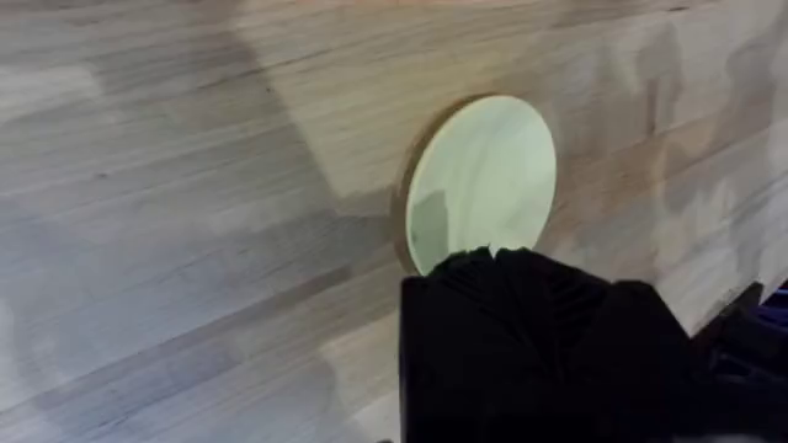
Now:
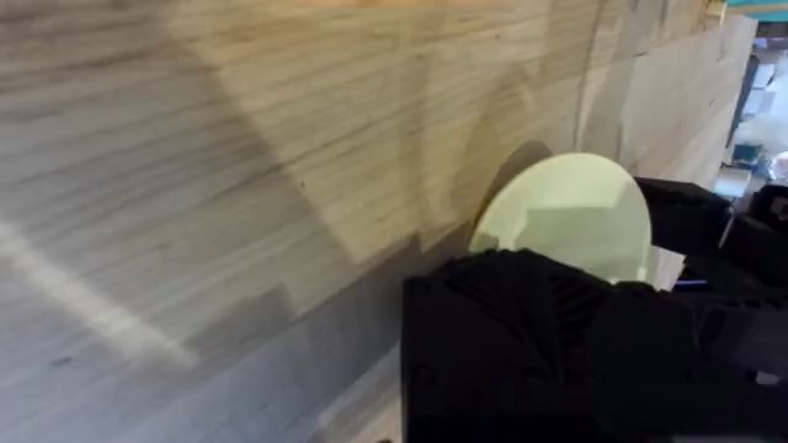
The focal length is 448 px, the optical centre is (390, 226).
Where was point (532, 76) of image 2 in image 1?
[511, 23]
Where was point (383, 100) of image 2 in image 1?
[339, 32]
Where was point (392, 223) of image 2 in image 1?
[355, 133]
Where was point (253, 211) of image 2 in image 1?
[228, 102]
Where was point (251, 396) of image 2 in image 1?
[233, 241]
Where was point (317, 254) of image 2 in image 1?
[284, 145]
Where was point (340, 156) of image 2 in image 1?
[301, 72]
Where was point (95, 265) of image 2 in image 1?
[121, 118]
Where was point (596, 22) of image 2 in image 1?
out of view
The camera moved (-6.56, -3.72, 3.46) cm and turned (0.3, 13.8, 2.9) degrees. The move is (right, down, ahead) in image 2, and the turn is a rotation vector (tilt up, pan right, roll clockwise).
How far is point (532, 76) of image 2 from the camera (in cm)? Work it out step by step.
In image 1: (511, 23)
Lens distortion: small
Corrected for the turn = (511, 23) rotated by (-0.3, -13.8, -2.9) degrees = (390, 29)
Shift in x = 390 − 532 = -142 px
Pixels from centre = 390 − 390 = 0 px
Depth = (focal length × move right − pixels from centre × move ahead) ÷ shift = (448 × (-6.56) − 0 × 3.46) ÷ (-142) = (-2938.88 − 0) ÷ (-142) = -2938.88 ÷ (-142) = 20.7 cm
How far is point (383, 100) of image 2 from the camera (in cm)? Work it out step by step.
In image 1: (339, 32)
Lens distortion: small
Corrected for the turn = (339, 32) rotated by (-0.3, -13.8, -2.9) degrees = (214, 29)
Shift in x = 214 − 383 = -169 px
Pixels from centre = 214 − 390 = -176 px
Depth = (focal length × move right − pixels from centre × move ahead) ÷ shift = (448 × (-6.56) − (-176) × 3.46) ÷ (-169) = (-2938.88 − (-608.96)) ÷ (-169) = -2329.92 ÷ (-169) = 13.8 cm
